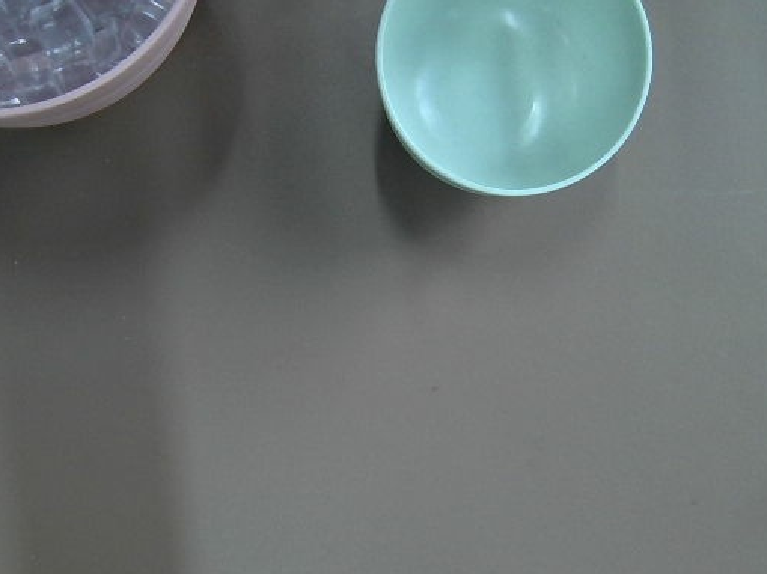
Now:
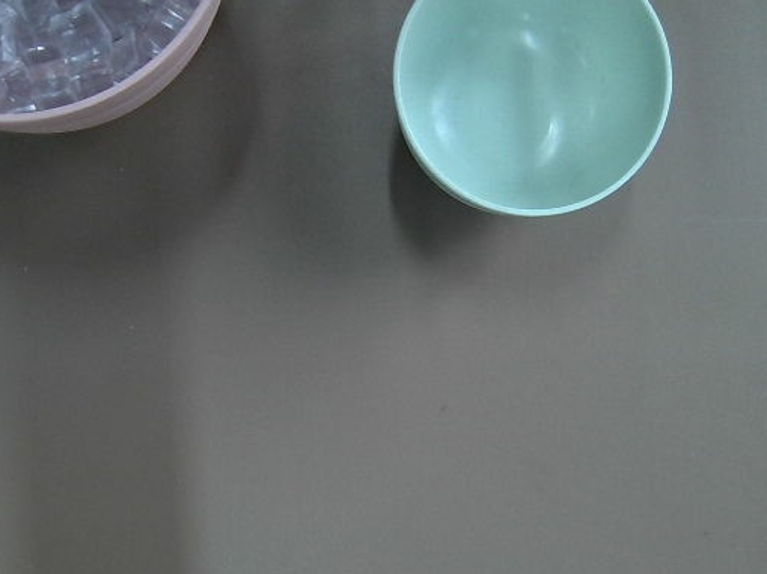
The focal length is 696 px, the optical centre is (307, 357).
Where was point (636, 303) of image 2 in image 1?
[622, 278]
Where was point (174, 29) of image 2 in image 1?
[155, 18]
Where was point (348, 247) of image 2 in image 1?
[337, 232]
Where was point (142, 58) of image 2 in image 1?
[124, 48]
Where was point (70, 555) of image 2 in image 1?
[71, 545]
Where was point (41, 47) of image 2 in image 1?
[22, 40]
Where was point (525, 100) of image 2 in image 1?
[507, 79]
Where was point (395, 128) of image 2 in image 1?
[379, 112]
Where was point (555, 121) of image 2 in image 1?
[538, 99]
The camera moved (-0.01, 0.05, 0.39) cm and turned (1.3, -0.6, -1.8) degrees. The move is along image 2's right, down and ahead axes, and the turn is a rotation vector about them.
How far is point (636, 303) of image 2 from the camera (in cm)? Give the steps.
In image 1: (622, 278)
Lens distortion: small
Without the rotation = (622, 278) rotated by (-1.3, 0.6, 1.8) degrees = (632, 304)
Shift in x = 632 − 636 = -4 px, too small to triangulate
Estimated depth ≈ 38.9 cm
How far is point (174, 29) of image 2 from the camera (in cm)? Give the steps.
In image 1: (155, 18)
Lens distortion: small
Without the rotation = (155, 18) rotated by (-1.3, 0.6, 1.8) degrees = (175, 34)
Shift in y = 34 − 29 = 5 px, too small to triangulate
Estimated depth ≈ 32.2 cm
